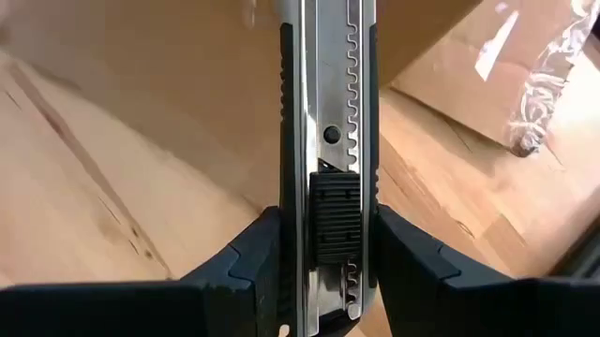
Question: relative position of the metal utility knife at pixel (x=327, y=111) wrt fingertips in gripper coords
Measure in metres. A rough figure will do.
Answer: left by 0.00, up by 0.04, back by 0.00

